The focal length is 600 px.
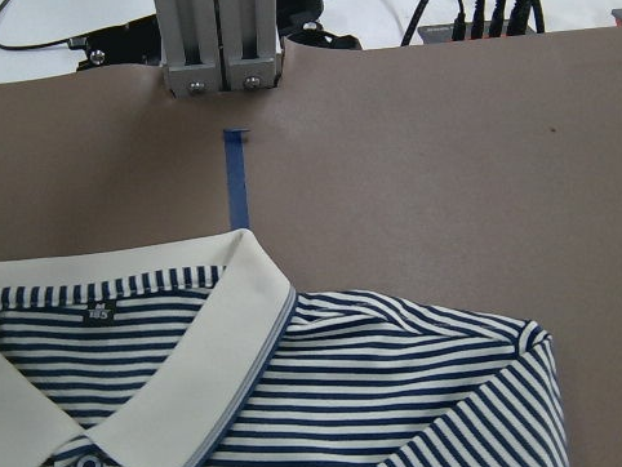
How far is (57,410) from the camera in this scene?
0.255 metres

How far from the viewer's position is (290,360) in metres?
0.275

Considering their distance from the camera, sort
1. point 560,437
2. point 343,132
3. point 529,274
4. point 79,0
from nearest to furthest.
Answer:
point 560,437 → point 529,274 → point 343,132 → point 79,0

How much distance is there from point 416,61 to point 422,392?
210mm

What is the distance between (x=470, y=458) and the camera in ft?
0.836

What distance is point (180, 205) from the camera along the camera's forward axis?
0.322 m

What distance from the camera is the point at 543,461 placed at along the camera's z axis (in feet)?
0.826

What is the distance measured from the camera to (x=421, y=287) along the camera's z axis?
0.305 m

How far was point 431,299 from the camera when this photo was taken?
0.989 ft

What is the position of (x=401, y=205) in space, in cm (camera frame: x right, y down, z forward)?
(4.9, -1.5, 32.7)

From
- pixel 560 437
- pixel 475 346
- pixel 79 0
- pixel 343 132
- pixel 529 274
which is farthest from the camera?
pixel 79 0

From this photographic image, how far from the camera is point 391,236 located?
0.318 metres

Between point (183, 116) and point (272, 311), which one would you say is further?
point (183, 116)

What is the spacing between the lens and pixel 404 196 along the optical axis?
330 millimetres

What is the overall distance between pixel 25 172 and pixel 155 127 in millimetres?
77

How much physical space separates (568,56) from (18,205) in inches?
13.46

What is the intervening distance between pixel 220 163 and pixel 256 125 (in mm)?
33

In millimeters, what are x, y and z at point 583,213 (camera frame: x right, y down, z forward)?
(146, -11, 330)

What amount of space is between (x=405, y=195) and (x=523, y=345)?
0.327 ft

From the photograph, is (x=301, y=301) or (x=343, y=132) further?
(x=343, y=132)

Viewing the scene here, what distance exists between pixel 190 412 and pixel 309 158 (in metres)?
0.156

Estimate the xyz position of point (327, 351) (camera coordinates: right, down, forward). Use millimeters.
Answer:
(7, 55, 279)

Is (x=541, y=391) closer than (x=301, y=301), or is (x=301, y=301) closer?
(x=541, y=391)
